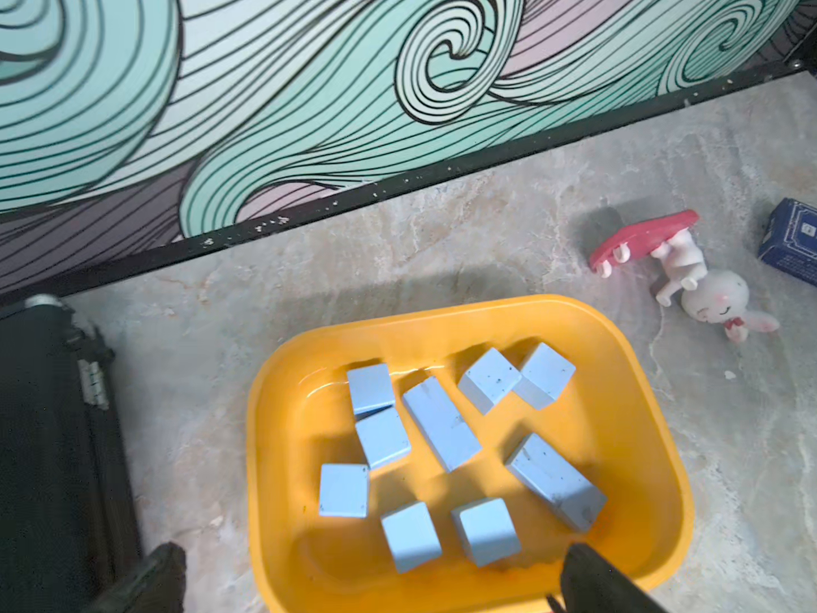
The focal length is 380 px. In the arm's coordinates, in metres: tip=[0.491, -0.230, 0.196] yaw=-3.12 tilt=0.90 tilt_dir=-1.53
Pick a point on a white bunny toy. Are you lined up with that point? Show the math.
White bunny toy: at (705, 288)
Spot straight below the gripper: (377, 537)
Gap right in the image ≈ 0.259 m
Gap up in the image ≈ 0.163 m
Image right, in the arm's axes = (cos(yaw), sin(yaw)) = (cos(-3.12), sin(-3.12)) = (-1.000, -0.022)
Image up, in the arm's axes = (-sin(yaw), cos(yaw)) = (0.022, -1.000)
Move = gap right × image right + gap up × image up = 0.259 × (-1.000, -0.022) + 0.163 × (0.022, -1.000) = (-0.255, -0.169) m
Target = tip + move = (0.491, -0.230) + (-0.255, -0.169) = (0.236, -0.399) m
Distance to move = √((-0.255)² + (-0.169)²) = 0.306 m
Lined up (within 0.02 m)? 0.306 ≥ 0.02, so no
